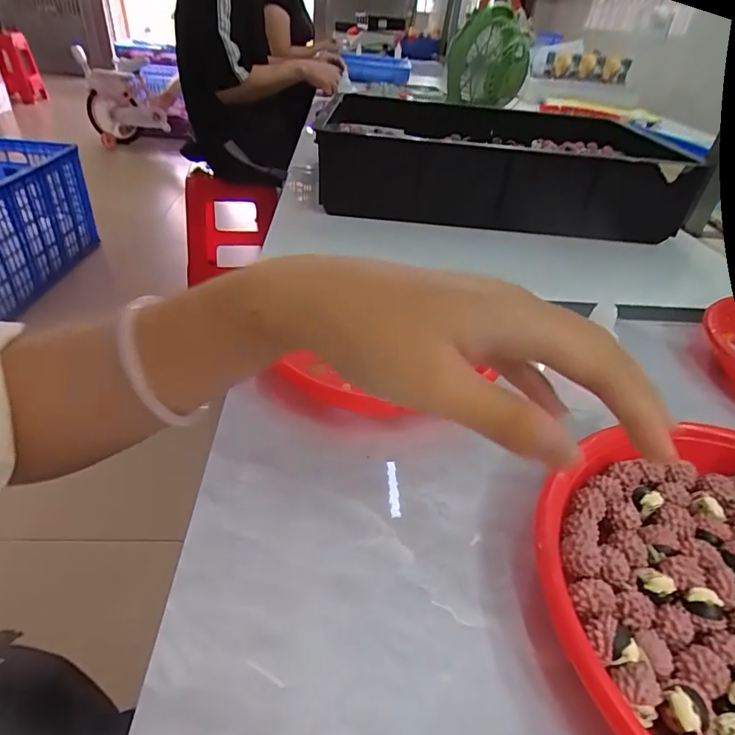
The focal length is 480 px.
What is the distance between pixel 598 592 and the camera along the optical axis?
0.216 meters

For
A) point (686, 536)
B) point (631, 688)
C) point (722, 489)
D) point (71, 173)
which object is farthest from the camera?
point (71, 173)

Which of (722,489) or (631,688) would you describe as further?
(722,489)

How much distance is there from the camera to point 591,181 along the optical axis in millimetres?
575

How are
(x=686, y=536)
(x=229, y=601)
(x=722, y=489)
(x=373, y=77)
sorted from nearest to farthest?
(x=229, y=601), (x=686, y=536), (x=722, y=489), (x=373, y=77)

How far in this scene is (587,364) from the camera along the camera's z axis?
0.530 feet

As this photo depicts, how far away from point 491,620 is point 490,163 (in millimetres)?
496

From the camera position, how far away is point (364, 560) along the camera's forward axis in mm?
246

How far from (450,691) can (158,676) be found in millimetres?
123

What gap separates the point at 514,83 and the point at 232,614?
145.6 centimetres

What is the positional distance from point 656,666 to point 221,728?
180 mm

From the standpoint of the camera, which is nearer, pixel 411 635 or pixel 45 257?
pixel 411 635

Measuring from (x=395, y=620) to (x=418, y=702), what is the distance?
0.033 meters

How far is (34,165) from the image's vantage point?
204.3cm

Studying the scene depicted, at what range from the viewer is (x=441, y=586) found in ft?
0.782

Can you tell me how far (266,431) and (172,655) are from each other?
0.441 ft

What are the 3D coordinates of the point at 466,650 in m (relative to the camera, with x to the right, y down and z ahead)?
(0.045, 0.128, 0.216)

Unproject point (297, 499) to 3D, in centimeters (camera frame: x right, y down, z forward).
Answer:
(-4.0, 7.5, 27.2)

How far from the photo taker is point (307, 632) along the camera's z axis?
8.48 inches

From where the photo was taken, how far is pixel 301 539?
0.252 m

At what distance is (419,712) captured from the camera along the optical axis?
19.6cm

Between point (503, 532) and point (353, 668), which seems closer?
point (353, 668)

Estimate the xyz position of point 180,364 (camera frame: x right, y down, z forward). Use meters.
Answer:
(-0.083, -0.001, 0.212)
